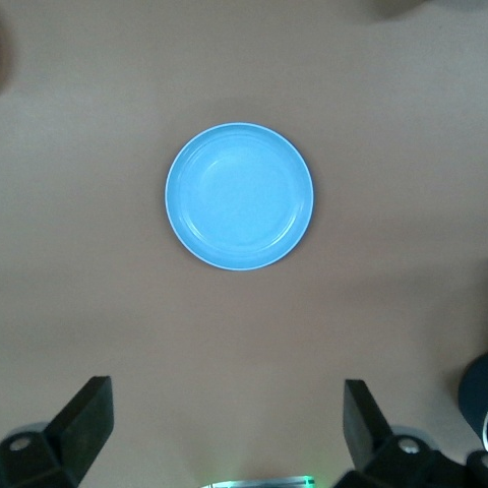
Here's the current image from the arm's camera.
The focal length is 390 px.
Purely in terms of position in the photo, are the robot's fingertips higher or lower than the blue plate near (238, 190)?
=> lower
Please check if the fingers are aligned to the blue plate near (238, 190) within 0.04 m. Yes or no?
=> no
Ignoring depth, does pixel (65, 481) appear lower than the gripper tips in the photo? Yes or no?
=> yes
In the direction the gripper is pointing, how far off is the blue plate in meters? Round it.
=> 0.40
